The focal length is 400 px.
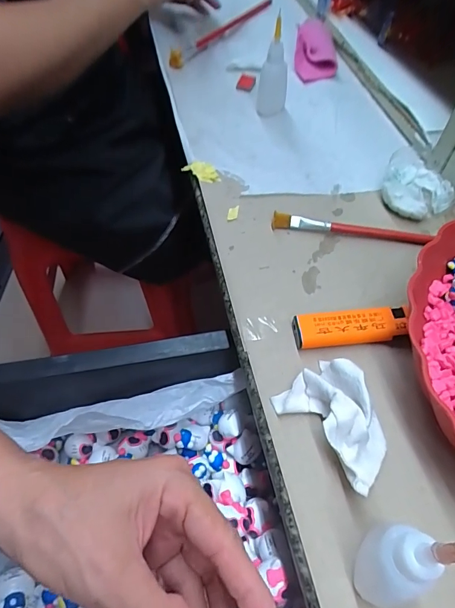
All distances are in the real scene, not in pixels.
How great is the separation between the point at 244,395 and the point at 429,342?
0.518 feet

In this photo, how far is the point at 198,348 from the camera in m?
0.310

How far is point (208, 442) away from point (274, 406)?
11.7 cm

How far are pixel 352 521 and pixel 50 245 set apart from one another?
26.75 inches

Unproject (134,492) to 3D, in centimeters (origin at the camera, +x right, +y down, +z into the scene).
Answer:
(-4.2, 8.4, 17.9)

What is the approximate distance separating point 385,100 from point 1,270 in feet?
3.456

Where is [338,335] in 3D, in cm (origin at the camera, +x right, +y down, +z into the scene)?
(7.5, 2.1, 27.1)

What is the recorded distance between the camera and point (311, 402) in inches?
9.76

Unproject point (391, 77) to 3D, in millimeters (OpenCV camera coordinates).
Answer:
(212, -291, 514)

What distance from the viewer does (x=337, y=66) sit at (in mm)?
483

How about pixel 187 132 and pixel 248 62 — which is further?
pixel 248 62

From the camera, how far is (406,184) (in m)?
0.362

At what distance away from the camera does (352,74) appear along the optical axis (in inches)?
18.99

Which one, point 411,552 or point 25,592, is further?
point 25,592

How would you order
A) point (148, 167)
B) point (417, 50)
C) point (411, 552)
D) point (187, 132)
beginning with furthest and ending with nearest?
point (148, 167) → point (417, 50) → point (187, 132) → point (411, 552)

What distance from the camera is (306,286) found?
1.006 ft

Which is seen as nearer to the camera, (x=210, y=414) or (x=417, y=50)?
(x=210, y=414)

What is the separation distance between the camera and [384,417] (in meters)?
0.246

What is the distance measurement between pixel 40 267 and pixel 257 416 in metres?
0.668

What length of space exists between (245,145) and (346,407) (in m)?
0.285

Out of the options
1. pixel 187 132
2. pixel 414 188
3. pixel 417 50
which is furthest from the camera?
pixel 417 50

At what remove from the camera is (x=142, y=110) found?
564mm

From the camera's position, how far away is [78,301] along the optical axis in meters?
1.176
